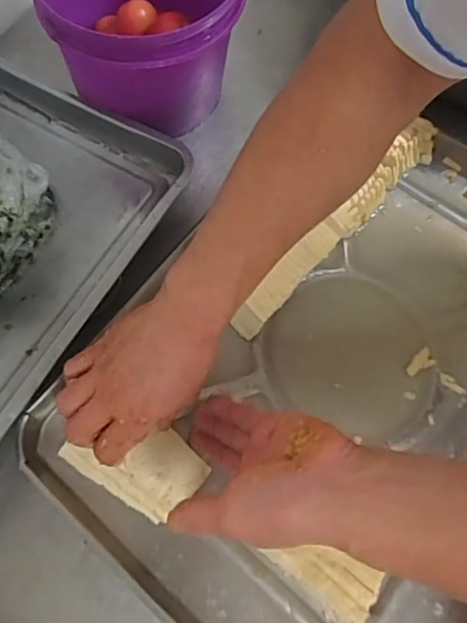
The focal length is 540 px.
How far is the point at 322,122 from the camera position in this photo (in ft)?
1.189

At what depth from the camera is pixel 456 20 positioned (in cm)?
28.4

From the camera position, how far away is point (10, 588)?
0.529 meters

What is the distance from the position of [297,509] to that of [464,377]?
0.975ft

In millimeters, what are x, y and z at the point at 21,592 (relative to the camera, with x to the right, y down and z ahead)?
(-193, 241, 529)

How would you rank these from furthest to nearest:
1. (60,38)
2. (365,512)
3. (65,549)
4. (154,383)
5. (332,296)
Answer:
(332,296) → (65,549) → (60,38) → (154,383) → (365,512)

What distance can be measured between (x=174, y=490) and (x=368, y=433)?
199 mm

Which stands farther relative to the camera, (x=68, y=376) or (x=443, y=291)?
(x=443, y=291)

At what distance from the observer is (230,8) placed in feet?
1.584

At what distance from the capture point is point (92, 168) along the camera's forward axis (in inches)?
23.95

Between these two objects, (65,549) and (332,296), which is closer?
(65,549)

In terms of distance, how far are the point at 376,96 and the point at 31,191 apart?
1.251 feet

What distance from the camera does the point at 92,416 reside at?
1.512 ft

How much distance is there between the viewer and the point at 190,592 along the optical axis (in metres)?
0.520

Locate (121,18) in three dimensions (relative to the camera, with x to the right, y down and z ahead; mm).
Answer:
(-140, -366, 601)

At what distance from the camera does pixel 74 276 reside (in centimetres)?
56.7

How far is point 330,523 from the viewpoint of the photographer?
1.236ft

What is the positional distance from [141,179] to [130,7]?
0.220 m

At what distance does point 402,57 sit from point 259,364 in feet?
1.124

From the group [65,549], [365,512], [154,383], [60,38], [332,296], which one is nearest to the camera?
[365,512]

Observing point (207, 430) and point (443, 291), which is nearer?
point (207, 430)

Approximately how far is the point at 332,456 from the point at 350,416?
0.635ft

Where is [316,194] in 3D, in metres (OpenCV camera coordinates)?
(0.062, -0.091, 0.397)
